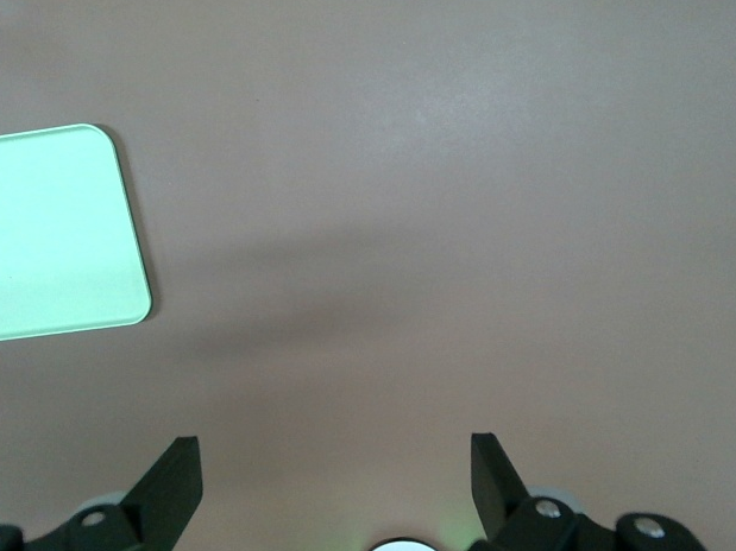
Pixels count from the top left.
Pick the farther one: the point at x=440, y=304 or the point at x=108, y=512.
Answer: The point at x=440, y=304.
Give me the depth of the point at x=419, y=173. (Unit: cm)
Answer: Roughly 58.0 cm.
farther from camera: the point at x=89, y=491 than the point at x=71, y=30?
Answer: Yes.
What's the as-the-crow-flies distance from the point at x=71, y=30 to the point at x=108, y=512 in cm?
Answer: Roughly 64.4 cm.
